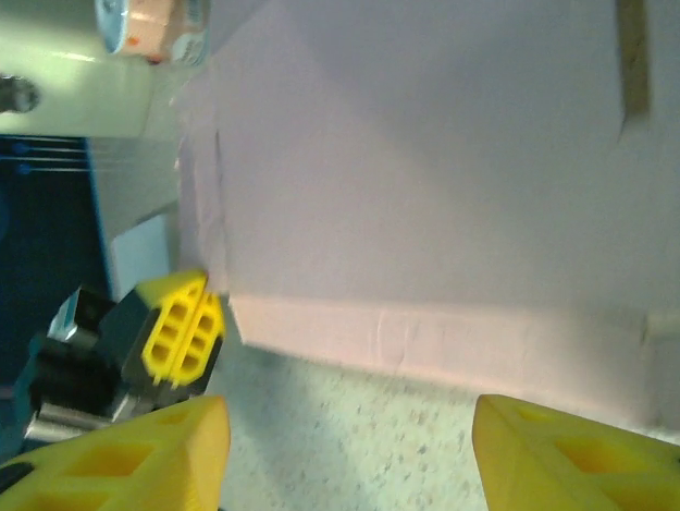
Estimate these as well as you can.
- I want to know how far point (87, 183) is from the camera. [millimeters]
- 777 millimetres
- Please tell me the depth of point (222, 385) as seen from the camera. [millimeters]
- 384 millimetres
- What distance separates point (176, 399) from the camera in millimeters?
- 233 millimetres
- What's the depth of point (331, 300) in this frame in millimeters?
- 170 millimetres
